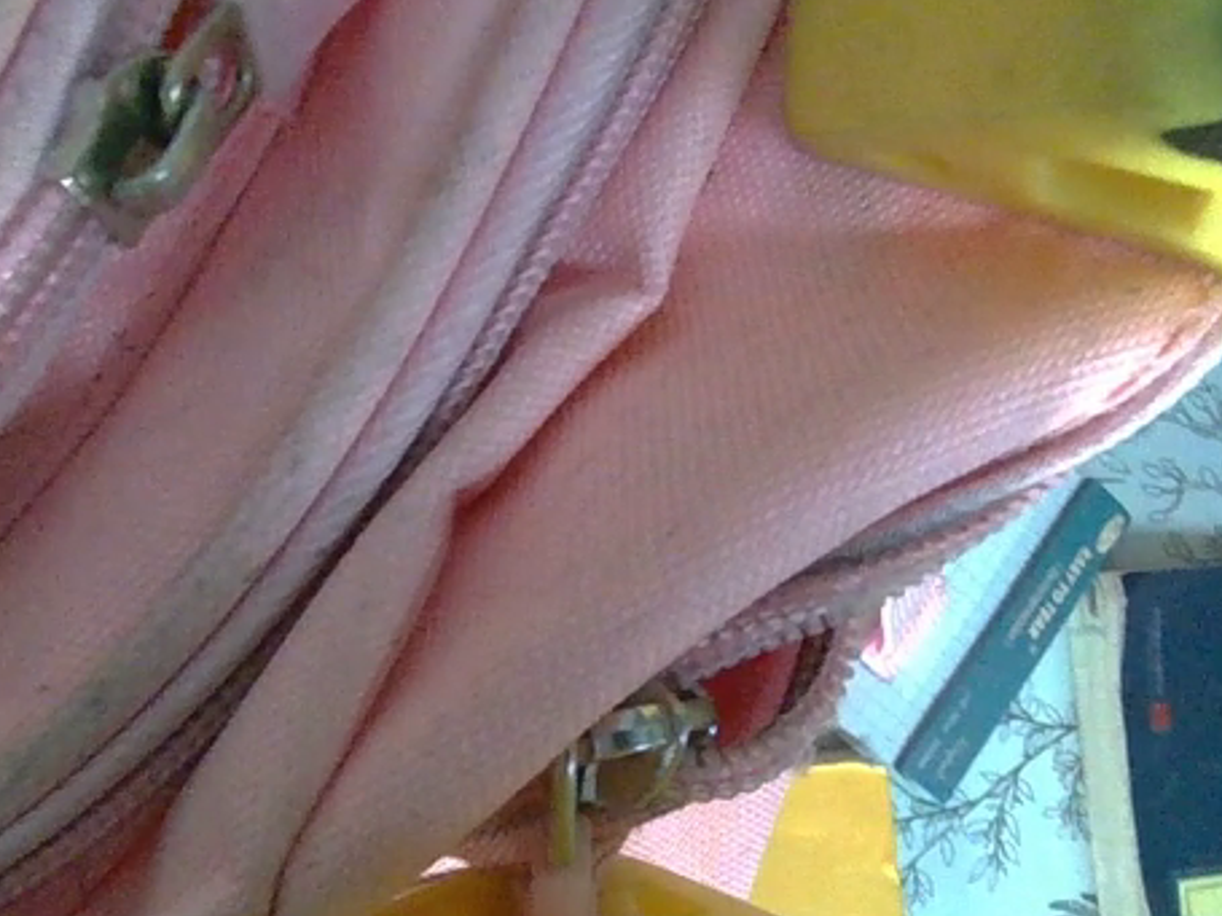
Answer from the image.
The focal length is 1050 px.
### To slide the zip slider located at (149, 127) toward the centre of the photo, which side of it should you push on, right or left?
A: left
B: right
A

### If the image were flipped top to bottom before planning, on which side, left or right, would the zip slider appear?
A: right
B: left
B

